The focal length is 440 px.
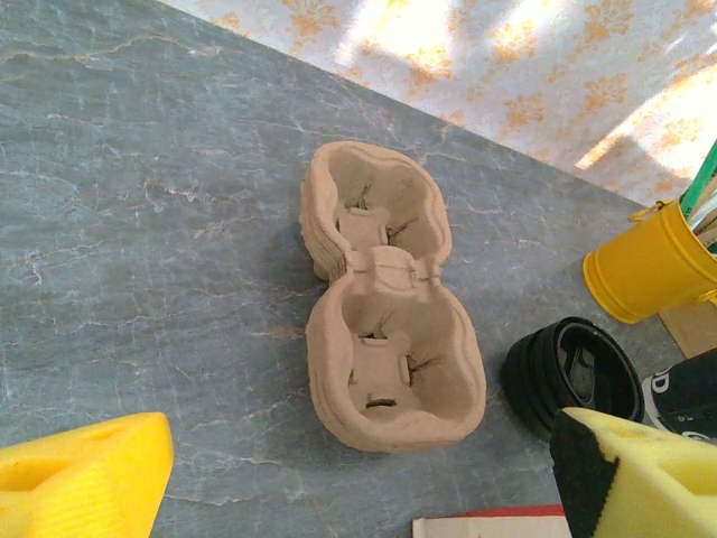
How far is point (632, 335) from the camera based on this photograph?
480 mm

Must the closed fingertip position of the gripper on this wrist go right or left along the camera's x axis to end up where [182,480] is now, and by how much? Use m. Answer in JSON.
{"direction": "left", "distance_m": 0.095}

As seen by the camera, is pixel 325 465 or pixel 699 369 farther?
pixel 699 369

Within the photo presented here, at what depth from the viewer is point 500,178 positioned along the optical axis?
1.708ft

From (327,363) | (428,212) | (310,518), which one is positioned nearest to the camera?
(327,363)

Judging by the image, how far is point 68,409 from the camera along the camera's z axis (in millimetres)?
233

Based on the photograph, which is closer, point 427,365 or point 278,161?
point 427,365

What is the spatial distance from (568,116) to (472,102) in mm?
130

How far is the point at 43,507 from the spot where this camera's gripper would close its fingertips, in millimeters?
55

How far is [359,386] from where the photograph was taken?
0.28 metres

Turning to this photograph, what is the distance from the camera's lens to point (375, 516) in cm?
27.3

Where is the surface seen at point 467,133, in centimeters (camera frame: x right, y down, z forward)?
(14.1, -16.7, 54.0)

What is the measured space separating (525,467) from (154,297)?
0.30m

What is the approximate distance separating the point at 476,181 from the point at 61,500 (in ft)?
1.60

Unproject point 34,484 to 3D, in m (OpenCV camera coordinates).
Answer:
(-0.054, 0.036, 0.073)

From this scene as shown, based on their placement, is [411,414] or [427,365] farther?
[427,365]

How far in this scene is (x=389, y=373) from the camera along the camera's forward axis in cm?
29.3

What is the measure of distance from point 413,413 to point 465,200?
0.29 m

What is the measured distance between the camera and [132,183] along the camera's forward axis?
31.3 centimetres

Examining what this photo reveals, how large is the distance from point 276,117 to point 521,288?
29.0 centimetres

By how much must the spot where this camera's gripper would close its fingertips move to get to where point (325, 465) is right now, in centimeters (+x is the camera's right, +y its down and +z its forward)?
(-1.9, 8.8, 18.1)

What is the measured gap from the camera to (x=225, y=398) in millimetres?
269

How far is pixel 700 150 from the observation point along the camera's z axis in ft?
2.00

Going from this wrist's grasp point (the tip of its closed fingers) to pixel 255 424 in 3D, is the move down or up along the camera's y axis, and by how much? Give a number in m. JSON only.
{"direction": "down", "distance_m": 0.060}

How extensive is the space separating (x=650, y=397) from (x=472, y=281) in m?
0.21

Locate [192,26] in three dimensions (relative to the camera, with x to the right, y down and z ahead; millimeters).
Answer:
(-155, -235, 422)

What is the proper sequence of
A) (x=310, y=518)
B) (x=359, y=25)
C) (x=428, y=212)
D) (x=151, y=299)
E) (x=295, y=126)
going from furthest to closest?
(x=359, y=25) → (x=295, y=126) → (x=428, y=212) → (x=151, y=299) → (x=310, y=518)
